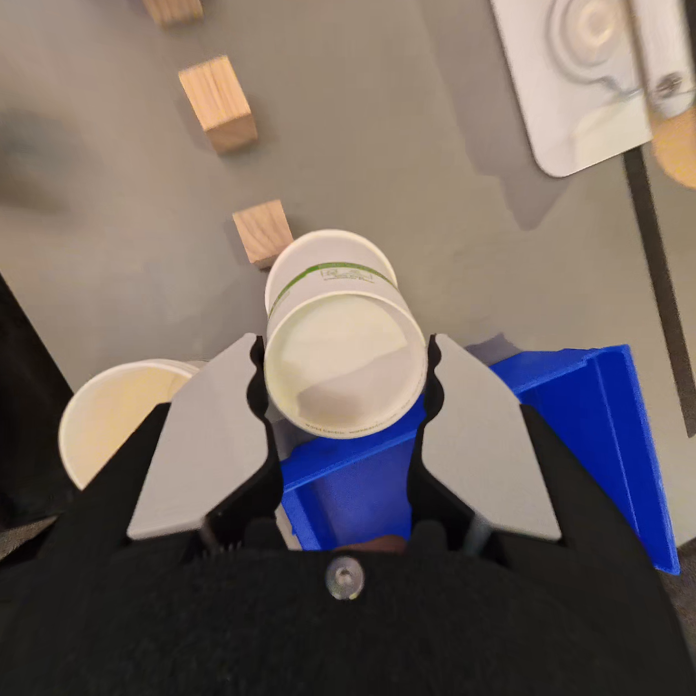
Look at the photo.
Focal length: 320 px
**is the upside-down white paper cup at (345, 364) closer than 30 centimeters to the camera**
yes

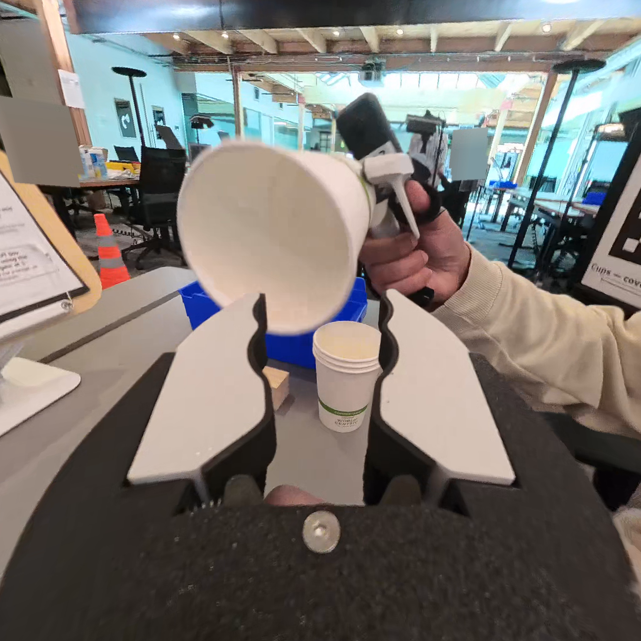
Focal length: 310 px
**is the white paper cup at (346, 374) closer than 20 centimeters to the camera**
no

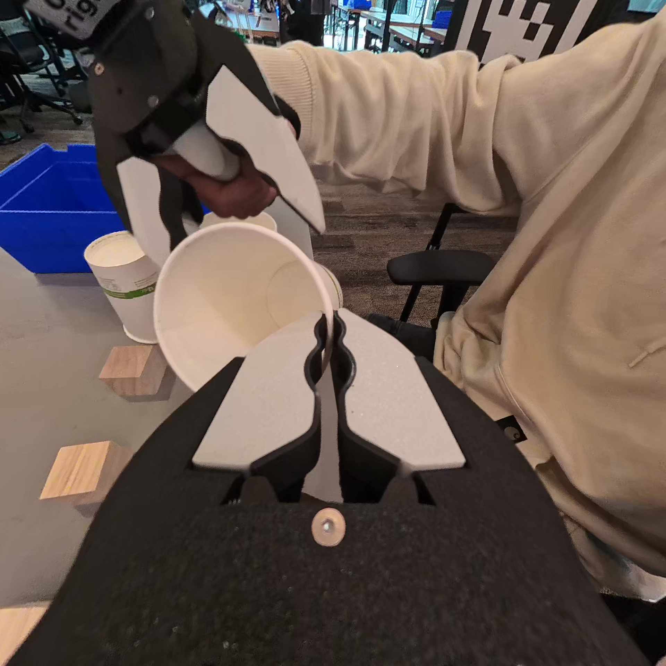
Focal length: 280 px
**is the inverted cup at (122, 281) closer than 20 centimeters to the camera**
no

